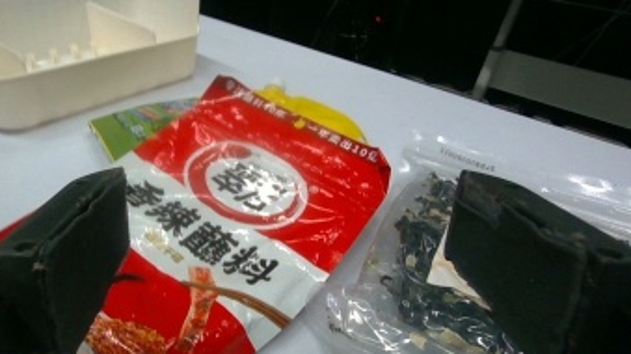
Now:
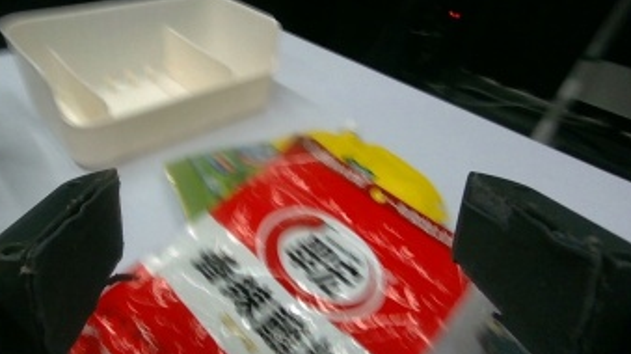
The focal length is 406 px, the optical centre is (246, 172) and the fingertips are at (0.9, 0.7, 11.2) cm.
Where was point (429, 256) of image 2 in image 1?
[351, 169]
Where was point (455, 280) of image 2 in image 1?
[377, 188]
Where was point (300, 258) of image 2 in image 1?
[225, 181]
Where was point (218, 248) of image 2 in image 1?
[144, 181]
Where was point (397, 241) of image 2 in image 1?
[319, 159]
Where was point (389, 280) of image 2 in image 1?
[313, 192]
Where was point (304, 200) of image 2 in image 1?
[227, 133]
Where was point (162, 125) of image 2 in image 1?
[85, 85]
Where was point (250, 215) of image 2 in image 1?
[174, 150]
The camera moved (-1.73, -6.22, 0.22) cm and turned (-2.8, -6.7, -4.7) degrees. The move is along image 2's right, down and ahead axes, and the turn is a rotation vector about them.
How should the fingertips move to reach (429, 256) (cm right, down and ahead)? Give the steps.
Same point in image 1: (351, 169)
Lens distortion: small
Without the rotation = (351, 169) rotated by (2.8, 6.7, 4.7) degrees = (404, 160)
Disparity in y = 160 - 256 = -96 px
Pixels from centre = 160 - 172 = -12 px
Depth = (focal length * move down - pixels from centre * move ahead) / disparity = (406 * (-6.22) - (-12) * 0.22) / (-96) = (-2525.32 - (-2.64)) / (-96) = -2522.68 / (-96) = 26.3 cm
Right of the camera = (x - centre x) * depth / focal length = (429 - 246) * 26.3 / 406 = 11.9 cm
Down from the camera = (y - centre y) * depth / focal length = (256 - 172) * 26.3 / 406 = 5.4 cm
From the fingertips = (right, down, depth) - fingertips = (11.9, 5.4, 26.3) - (0.9, 0.7, 11.2) = (11.0, 4.7, 15.1) cm
Is that point where the fingertips would close? no
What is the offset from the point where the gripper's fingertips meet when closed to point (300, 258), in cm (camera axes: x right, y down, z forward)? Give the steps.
Same point in image 1: (225, 181)
Lens distortion: small
Without the rotation = (225, 181) rotated by (2.8, 6.7, 4.7) degrees = (273, 161)
Disparity in y = 161 - 258 = -97 px
Pixels from centre = 161 - 172 = -11 px
Depth = (focal length * move down - pixels from centre * move ahead) / disparity = (406 * (-6.22) - (-11) * 0.22) / (-97) = (-2525.32 - (-2.42)) / (-97) = -2522.9 / (-97) = 26.0 cm
Right of the camera = (x - centre x) * depth / focal length = (300 - 246) * 26.0 / 406 = 3.5 cm
Down from the camera = (y - centre y) * depth / focal length = (258 - 172) * 26.0 / 406 = 5.5 cm
From the fingertips = (right, down, depth) - fingertips = (3.5, 5.5, 26.0) - (0.9, 0.7, 11.2) = (2.6, 4.8, 14.8) cm
Is that point where the fingertips would close? no
